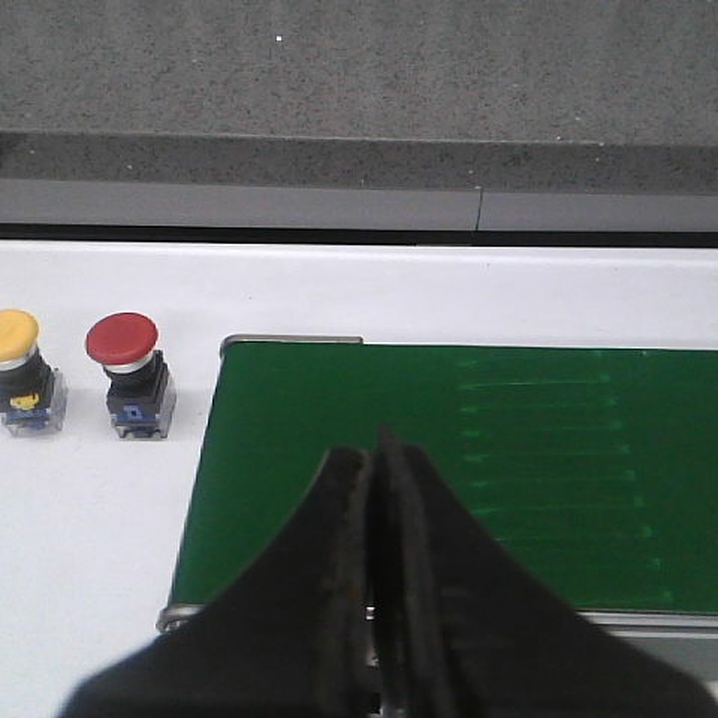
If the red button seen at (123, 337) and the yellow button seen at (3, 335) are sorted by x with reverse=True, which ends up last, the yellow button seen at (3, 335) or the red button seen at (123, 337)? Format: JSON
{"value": "the yellow button"}
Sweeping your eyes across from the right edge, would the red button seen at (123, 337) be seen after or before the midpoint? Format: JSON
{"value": "after"}
